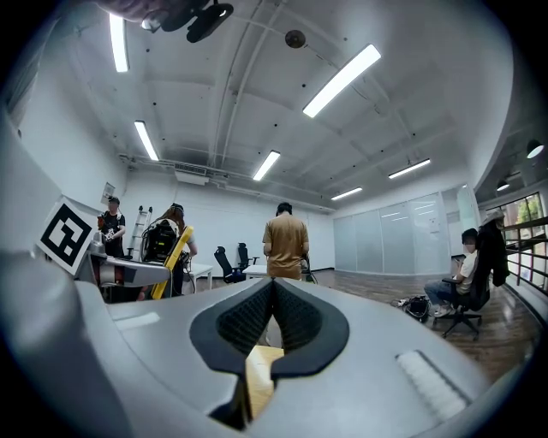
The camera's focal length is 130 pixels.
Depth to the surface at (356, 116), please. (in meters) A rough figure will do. 1.13 m
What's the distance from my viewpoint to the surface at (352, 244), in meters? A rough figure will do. 2.70 m
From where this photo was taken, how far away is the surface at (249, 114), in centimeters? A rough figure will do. 123 cm
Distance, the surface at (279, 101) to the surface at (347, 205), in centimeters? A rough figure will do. 272 cm
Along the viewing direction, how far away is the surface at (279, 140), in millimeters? 1633 mm
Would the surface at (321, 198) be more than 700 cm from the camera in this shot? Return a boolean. false
